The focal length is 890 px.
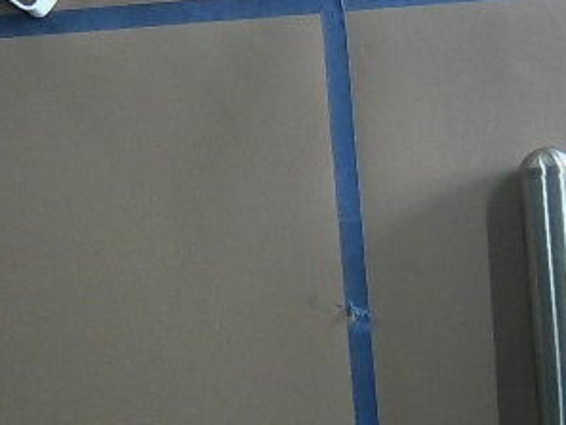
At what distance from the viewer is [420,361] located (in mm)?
373

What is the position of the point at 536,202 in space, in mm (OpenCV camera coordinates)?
(103, -4, 358)

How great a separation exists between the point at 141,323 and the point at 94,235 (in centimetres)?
4.2

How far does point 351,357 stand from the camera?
0.37 meters

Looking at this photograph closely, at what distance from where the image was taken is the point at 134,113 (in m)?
0.38

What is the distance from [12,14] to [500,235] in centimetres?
22.5

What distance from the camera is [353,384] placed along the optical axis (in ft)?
1.23

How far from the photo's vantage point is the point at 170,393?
1.230 ft

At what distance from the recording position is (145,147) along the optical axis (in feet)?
1.24

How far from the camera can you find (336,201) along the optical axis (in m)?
0.38

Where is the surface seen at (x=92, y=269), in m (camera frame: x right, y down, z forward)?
(-0.080, 0.024, 0.376)

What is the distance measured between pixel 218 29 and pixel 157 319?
125 millimetres

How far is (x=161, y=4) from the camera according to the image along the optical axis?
378 mm

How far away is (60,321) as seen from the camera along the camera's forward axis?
1.234 ft

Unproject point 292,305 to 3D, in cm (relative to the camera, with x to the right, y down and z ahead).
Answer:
(0.4, 4.0, 37.5)

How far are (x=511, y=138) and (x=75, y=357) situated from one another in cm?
20.6

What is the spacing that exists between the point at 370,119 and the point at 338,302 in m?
0.08

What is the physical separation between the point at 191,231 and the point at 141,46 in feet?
0.26
